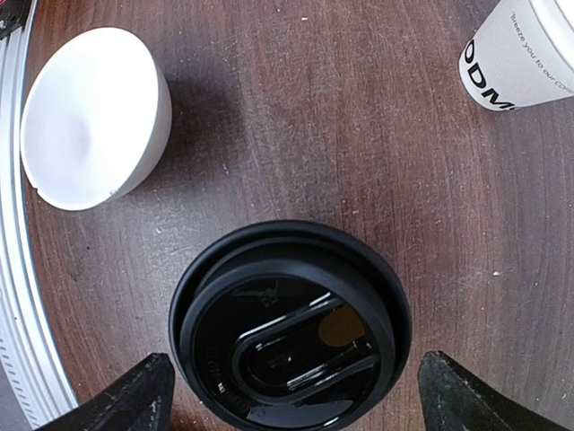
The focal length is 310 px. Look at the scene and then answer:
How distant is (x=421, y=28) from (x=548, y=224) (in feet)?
0.657

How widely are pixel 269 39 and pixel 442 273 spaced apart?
21.9 cm

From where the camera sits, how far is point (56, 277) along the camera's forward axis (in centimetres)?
21.7

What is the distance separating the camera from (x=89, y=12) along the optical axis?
20.5 cm

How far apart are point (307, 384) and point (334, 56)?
0.207 m

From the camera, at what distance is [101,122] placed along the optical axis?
196 mm

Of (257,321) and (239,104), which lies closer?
(257,321)

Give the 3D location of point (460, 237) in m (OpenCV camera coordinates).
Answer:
(0.128, 0.018, 0.206)

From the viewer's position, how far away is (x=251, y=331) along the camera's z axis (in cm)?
8.8

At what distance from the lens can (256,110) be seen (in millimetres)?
206

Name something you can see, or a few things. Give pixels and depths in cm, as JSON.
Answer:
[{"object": "black lid", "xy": [291, 337], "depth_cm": 9.0}]

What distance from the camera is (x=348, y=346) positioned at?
0.292 ft

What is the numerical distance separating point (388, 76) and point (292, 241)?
0.551ft

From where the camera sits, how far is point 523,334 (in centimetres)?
20.7

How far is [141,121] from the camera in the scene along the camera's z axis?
149 millimetres

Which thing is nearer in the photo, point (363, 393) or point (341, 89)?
point (363, 393)

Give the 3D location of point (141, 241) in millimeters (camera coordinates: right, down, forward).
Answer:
(-115, 21, 213)
